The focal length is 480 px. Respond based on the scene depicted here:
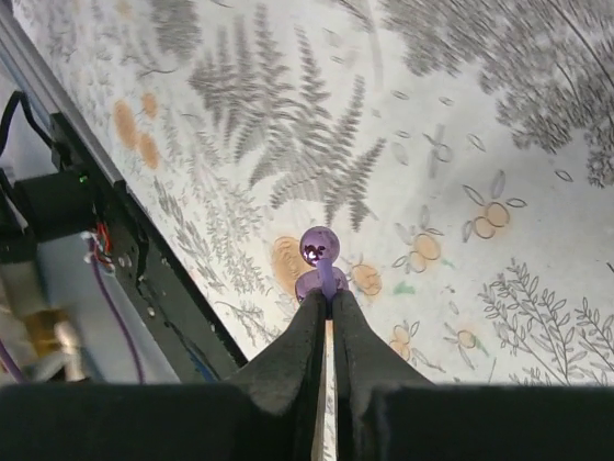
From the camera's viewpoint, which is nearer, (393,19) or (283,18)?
(393,19)

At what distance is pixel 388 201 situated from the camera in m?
0.21

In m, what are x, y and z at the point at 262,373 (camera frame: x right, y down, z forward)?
(-0.007, 0.025, 0.081)

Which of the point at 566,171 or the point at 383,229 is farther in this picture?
the point at 383,229

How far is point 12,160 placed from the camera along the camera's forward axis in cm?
73.8

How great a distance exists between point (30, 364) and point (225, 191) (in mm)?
661

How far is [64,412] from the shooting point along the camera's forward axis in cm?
3.3

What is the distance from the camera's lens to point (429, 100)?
7.13 inches

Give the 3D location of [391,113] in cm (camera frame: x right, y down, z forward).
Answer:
(3.5, -4.8, 19.6)

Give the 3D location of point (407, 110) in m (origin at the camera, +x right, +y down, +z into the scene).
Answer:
(0.041, -0.048, 0.190)

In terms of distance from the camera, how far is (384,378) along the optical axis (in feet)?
0.26

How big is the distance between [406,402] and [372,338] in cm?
6.9

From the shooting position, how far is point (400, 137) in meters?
0.20

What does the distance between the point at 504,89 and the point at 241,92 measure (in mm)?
154

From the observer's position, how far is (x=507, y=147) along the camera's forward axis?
0.535 ft

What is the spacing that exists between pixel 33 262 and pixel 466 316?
2.810 ft

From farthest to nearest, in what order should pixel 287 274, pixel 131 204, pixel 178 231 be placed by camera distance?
1. pixel 131 204
2. pixel 178 231
3. pixel 287 274

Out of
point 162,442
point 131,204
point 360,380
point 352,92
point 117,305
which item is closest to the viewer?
point 162,442

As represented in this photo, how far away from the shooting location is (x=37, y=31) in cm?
49.3

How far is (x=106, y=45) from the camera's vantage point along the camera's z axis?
0.38m

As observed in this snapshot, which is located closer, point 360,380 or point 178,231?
point 360,380

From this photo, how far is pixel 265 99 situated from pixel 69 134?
325 mm

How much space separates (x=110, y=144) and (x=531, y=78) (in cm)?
37.9
